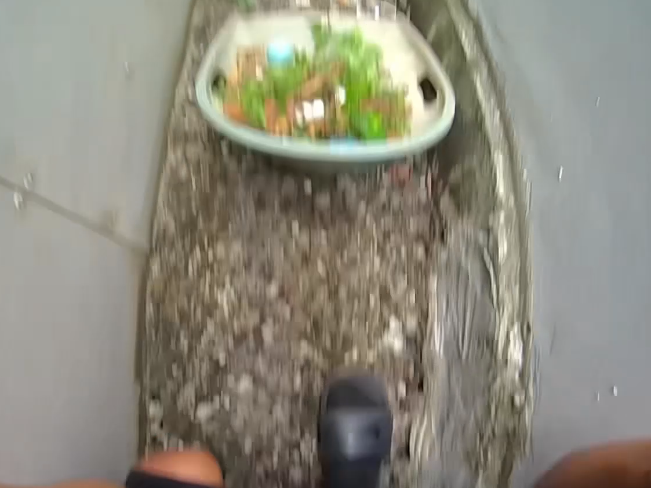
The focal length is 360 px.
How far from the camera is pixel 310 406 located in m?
0.55

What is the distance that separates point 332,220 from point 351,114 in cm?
18.2

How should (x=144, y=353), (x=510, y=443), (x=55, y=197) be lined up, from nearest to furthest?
(x=55, y=197), (x=510, y=443), (x=144, y=353)

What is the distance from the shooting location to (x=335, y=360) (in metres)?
0.56

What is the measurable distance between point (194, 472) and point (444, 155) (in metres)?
0.59

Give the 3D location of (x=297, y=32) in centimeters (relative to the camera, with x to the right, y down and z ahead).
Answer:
(-3.3, -41.0, 60.4)

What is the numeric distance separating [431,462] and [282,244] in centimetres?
44.4

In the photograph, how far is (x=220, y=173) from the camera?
1.928 ft

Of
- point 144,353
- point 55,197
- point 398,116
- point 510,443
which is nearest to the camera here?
point 55,197

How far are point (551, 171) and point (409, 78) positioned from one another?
0.35 meters

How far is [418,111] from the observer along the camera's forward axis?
574 millimetres

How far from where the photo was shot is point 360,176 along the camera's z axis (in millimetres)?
626

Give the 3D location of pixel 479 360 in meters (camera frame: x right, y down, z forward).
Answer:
(0.214, 0.147, 0.430)

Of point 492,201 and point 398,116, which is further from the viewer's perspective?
point 398,116

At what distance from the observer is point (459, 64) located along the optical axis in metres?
0.50

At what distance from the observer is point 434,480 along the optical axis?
1.498ft

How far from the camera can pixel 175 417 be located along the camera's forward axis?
1.619 ft

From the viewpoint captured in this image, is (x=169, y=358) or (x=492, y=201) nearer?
(x=492, y=201)

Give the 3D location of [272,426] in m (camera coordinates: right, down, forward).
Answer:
(-0.077, 0.300, 0.530)

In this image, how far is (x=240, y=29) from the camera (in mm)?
610

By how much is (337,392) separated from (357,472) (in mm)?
135

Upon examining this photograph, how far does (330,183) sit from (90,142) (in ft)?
1.31

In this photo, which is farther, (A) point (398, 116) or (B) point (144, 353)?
(A) point (398, 116)
